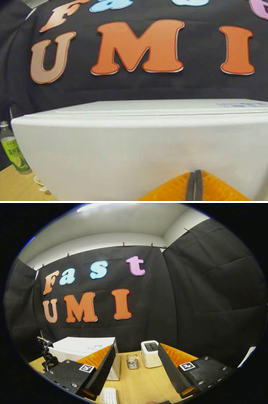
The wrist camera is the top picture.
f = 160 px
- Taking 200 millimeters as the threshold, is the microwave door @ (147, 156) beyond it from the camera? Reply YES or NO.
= NO
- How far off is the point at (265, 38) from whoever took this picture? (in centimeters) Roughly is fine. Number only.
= 53
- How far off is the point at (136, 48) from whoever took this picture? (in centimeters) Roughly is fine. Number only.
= 65
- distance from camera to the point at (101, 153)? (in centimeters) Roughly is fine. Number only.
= 14
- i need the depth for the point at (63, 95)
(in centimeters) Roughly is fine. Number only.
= 74
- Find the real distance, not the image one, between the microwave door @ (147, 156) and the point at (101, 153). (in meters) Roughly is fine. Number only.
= 0.04
